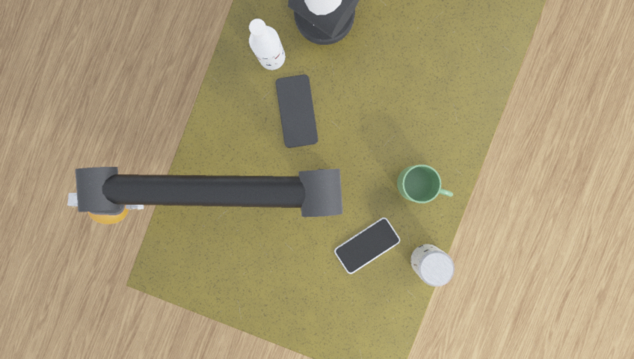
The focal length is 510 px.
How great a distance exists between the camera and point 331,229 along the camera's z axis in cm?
116.4

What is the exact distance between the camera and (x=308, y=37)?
1133mm

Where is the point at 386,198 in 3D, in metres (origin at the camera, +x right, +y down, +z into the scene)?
(0.159, 0.043, 1.160)

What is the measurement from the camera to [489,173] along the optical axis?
1.758m

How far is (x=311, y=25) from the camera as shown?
112.7cm

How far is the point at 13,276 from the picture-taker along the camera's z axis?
180.5 cm

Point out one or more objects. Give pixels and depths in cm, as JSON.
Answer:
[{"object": "bottle", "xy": [266, 45], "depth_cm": 99.6}, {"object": "can", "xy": [432, 265], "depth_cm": 104.8}, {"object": "mug", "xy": [420, 184], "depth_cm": 115.3}, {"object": "phone", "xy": [297, 111], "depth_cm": 115.5}]

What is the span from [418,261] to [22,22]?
5.303 ft

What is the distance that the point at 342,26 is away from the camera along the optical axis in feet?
3.609

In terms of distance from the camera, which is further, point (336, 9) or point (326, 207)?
point (336, 9)

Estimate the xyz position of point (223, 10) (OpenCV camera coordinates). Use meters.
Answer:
(-0.327, -0.587, 1.778)

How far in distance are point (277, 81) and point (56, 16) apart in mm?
1102

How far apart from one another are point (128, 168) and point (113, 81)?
12.17 inches

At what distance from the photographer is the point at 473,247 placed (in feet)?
5.777

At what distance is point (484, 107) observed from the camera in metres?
1.152

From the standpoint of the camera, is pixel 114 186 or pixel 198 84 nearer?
pixel 114 186

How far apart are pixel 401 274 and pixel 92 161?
47.29 inches

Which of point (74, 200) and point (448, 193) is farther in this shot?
point (448, 193)
